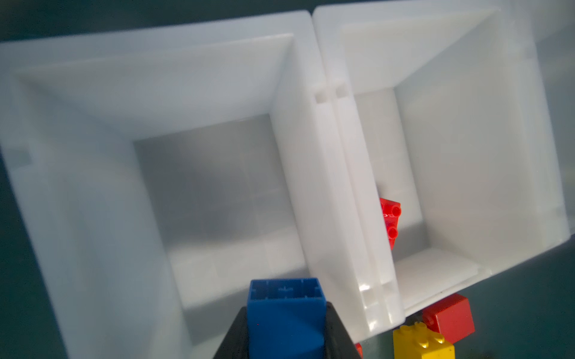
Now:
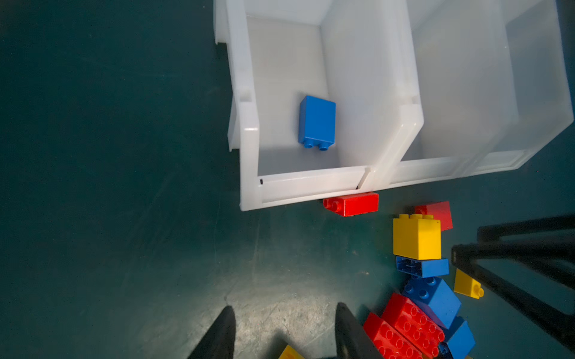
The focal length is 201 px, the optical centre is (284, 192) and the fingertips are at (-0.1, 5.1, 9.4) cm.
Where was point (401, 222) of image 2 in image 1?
[403, 344]
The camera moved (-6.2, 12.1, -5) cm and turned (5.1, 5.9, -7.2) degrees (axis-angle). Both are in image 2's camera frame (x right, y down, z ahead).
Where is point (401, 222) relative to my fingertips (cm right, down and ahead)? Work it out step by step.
In image 1: (403, 344)
Lens distortion: small
With the camera's turn undone = (403, 344) rotated by (-5.1, -5.9, 7.2) degrees = (363, 379)
Disparity in y = 379 − 222 = 157 px
Pixels from centre = 379 − 192 = 187 px
Depth = (focal length × move down − pixels from centre × move ahead) ÷ disparity = (201 × 12.1 − 187 × (-5)) ÷ 157 = (2432.1 − (-935)) ÷ 157 = 3367.1 ÷ 157 = 21.4 cm
Right of the camera ≈ 12.5 cm
Down from the camera ≈ 3.0 cm
From the fingertips = (right, down, depth) − fingertips = (12.5, 3.0, 21.4) − (-0.1, 5.1, 9.4) = (12.6, -2.1, 12.0) cm
Is that point where the fingertips would close? no
